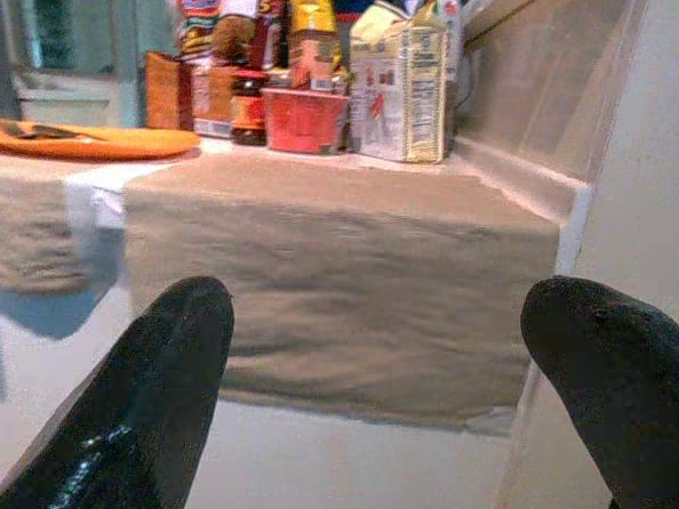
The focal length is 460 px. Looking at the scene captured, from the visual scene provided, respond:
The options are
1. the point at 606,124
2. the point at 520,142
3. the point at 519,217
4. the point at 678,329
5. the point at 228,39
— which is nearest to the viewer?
the point at 678,329

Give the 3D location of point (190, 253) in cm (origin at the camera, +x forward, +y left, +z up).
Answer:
(36.1, 11.6, 0.0)

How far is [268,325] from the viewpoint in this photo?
0.38 metres

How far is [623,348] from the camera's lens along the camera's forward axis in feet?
0.23

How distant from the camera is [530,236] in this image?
334mm

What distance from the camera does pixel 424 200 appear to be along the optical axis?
1.290 ft

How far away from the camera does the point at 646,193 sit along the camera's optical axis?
1.034 ft

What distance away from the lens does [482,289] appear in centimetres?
35.0

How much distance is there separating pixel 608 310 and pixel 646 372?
0.043 ft

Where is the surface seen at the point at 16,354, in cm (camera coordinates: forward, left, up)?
(43.8, 30.5, -9.4)

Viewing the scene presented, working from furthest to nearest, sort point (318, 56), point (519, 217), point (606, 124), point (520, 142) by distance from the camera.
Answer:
point (318, 56), point (520, 142), point (519, 217), point (606, 124)

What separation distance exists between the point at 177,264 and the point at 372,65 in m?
0.45

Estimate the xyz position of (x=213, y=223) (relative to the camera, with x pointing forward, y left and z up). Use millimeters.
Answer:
(354, 96, 24)

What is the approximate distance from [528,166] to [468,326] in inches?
7.75

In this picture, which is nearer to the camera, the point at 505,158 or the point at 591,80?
the point at 591,80

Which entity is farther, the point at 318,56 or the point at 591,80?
the point at 318,56

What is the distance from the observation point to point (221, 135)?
0.77 m

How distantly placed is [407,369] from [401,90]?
16.16 inches

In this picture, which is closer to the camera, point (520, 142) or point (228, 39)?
point (520, 142)

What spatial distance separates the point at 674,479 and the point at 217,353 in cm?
7.7

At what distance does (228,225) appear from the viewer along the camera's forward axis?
1.162 feet

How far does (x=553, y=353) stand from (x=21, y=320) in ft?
1.56

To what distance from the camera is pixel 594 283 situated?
0.09 m
